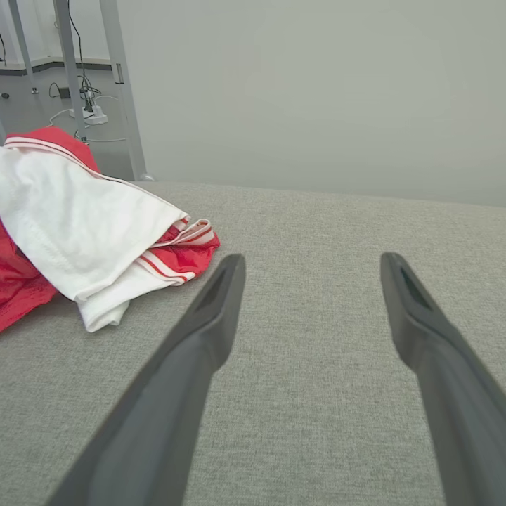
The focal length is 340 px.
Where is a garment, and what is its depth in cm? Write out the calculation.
Position in the image: (113, 244)
Opposite edges: (29, 134), (158, 289)
Apparent span = √((158 - 29)² + (289 - 134)²) = 202 px
True span ≈ 16.3 cm
Distance from the camera = focal length × true span / apparent span = 340 × 16.3 / 202 = 27.4 cm
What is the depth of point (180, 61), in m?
0.580
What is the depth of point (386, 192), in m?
0.697
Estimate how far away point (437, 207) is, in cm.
44.8
